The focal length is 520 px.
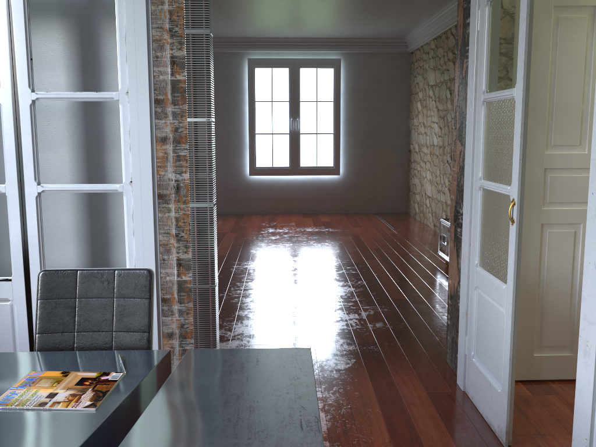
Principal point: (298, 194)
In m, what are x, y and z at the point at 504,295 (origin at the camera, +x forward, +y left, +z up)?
(2.34, -0.94, -0.46)

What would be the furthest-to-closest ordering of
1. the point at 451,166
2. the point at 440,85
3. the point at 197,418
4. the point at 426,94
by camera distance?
the point at 426,94
the point at 440,85
the point at 451,166
the point at 197,418

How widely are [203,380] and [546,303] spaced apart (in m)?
2.14

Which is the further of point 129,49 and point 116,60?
point 116,60

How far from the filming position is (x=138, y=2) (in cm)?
234

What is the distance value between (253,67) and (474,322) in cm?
681

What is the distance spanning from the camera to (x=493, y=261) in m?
2.49

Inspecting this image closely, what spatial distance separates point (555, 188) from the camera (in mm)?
2827

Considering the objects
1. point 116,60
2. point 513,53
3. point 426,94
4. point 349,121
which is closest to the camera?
point 513,53

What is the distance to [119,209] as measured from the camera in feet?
9.24

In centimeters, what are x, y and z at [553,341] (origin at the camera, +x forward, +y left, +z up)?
(293, -146, -84)

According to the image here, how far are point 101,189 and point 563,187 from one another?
95.2 inches

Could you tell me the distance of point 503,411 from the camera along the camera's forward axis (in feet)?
7.71

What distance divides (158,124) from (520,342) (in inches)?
90.6

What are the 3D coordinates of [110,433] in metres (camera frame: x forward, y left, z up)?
(1.42, 0.52, -0.66)

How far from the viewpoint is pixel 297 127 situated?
877 centimetres

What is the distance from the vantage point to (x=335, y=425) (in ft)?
8.29

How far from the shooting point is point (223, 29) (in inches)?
311

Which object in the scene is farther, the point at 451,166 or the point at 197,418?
the point at 451,166

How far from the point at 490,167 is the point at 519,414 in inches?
49.9

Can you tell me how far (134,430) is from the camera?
1.34 metres

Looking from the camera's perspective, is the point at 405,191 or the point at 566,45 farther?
the point at 405,191

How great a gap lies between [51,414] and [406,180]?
818 cm
